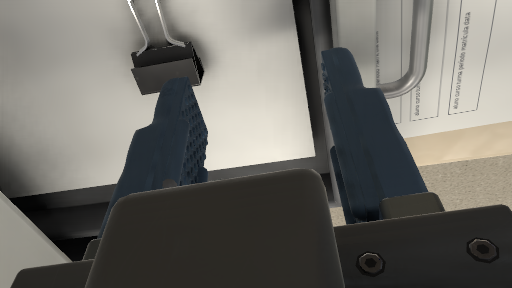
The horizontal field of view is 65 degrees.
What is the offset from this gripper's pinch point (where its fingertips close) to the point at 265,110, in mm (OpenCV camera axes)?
(4, 0, 82)

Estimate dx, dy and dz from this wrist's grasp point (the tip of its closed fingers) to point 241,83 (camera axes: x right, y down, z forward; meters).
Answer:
(-0.010, -0.014, 0.069)

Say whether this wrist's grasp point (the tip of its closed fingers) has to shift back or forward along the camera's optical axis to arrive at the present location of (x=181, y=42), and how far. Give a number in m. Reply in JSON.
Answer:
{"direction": "forward", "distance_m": 0.045}

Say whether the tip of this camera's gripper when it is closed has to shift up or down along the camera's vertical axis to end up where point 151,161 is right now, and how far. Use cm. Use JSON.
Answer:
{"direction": "down", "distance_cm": 2.4}

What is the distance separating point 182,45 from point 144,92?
32mm

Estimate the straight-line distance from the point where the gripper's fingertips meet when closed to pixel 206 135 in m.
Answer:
0.028

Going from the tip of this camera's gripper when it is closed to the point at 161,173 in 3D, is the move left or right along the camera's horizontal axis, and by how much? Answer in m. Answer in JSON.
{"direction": "left", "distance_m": 0.028}

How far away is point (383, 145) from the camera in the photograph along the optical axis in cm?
10.1

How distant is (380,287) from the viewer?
0.064 metres

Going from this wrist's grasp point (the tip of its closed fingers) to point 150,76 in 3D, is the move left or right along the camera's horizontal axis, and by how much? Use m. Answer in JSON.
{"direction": "left", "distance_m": 0.055}

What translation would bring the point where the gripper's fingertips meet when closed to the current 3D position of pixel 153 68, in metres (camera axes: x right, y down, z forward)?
(-0.053, -0.018, 0.045)

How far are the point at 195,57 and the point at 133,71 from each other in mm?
32

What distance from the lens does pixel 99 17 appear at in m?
0.199

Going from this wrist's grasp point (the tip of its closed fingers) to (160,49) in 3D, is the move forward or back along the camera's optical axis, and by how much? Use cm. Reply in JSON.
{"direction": "forward", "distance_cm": 4.6}

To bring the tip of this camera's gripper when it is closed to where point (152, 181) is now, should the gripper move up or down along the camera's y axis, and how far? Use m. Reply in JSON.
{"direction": "down", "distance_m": 0.030}

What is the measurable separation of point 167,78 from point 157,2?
0.037 metres

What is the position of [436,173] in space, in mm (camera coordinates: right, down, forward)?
(646, 106, 1440)

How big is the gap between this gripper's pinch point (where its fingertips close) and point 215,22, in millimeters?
63

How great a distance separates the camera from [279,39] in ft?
0.677

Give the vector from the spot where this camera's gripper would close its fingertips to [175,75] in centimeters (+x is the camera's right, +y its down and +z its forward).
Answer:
(-4.2, -1.5, 4.7)
